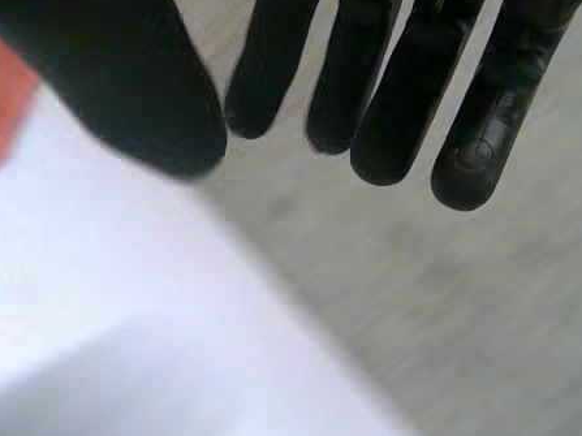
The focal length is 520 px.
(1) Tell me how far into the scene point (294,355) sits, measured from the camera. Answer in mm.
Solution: Around 627 millimetres.
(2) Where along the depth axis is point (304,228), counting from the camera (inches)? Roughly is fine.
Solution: Roughly 24 inches.
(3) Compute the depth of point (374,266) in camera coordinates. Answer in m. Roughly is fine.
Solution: Point (374,266) sits about 0.60 metres away.
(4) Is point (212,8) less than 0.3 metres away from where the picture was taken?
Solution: nope
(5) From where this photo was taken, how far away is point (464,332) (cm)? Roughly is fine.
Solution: Looks like 58 centimetres.
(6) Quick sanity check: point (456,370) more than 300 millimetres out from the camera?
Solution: yep
